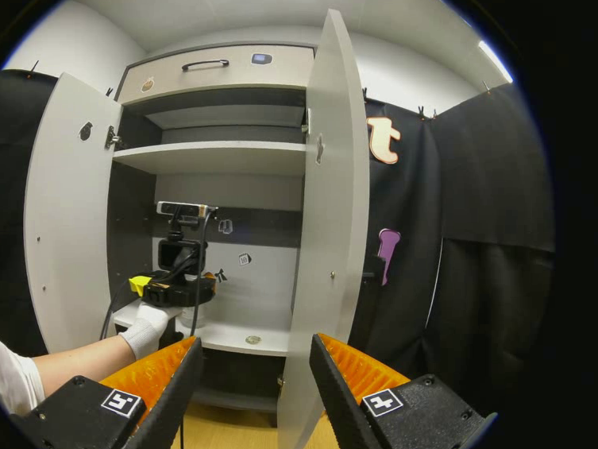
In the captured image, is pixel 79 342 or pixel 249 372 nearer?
pixel 79 342

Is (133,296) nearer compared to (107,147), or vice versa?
(107,147)

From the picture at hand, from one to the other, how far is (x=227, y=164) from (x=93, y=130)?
1.157 feet

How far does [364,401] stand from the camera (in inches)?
2.53

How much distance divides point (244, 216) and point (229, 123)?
1.108 feet

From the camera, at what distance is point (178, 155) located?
0.462 m

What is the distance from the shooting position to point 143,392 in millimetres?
59

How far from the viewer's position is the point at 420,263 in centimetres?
102.1

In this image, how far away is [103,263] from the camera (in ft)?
1.362

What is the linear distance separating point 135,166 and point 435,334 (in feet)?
4.703

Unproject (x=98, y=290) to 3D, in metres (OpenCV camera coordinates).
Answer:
(-0.453, 0.156, 0.382)

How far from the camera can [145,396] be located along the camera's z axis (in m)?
0.058

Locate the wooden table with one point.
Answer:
[251,445]

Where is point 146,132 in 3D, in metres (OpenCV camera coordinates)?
(-0.423, -0.337, 0.551)

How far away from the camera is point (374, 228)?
3.285ft

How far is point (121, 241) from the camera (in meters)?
0.499

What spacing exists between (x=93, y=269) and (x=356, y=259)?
0.531 m

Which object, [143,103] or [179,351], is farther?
[143,103]
